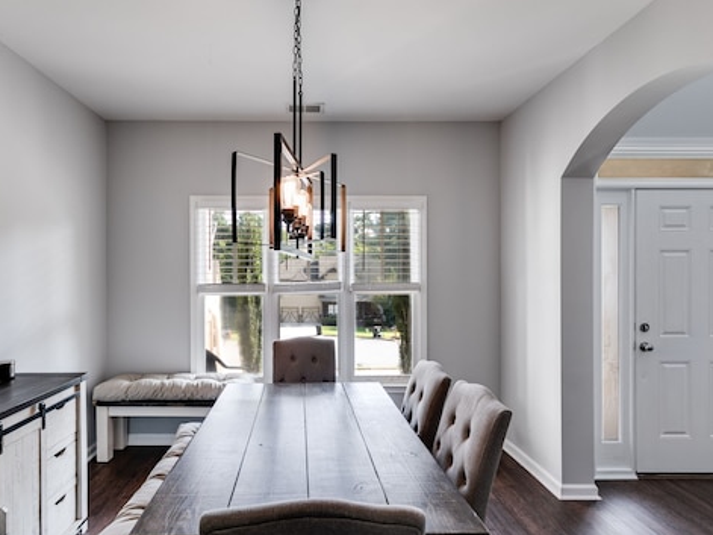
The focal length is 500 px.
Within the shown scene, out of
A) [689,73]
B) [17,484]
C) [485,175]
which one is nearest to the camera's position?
[17,484]

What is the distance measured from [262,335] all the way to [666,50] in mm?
3362

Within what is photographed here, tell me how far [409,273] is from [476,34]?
83.7 inches

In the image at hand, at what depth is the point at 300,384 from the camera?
10.7 feet

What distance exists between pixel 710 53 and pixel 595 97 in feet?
2.83

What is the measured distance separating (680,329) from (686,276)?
1.29ft

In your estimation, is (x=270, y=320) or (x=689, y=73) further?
(x=270, y=320)

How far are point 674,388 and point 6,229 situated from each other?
4636 millimetres

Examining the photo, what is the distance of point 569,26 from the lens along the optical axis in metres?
2.91

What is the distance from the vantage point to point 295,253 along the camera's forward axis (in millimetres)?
2115

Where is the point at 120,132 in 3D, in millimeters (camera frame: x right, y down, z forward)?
(-2066, -1176, 4261)

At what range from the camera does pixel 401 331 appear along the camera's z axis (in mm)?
4569

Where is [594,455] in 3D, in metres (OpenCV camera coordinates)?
(1.60, 1.28, 3.54)

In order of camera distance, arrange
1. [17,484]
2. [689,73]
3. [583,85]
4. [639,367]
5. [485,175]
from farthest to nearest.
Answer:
[485,175], [639,367], [583,85], [689,73], [17,484]

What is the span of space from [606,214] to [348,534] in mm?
3612

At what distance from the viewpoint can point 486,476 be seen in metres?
1.77

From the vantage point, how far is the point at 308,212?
7.12ft

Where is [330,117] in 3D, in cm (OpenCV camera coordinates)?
(-23, -127, 432)

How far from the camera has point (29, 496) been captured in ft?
6.94

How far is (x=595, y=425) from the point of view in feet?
12.7

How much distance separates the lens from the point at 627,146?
398 cm

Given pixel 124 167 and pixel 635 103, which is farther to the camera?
pixel 124 167
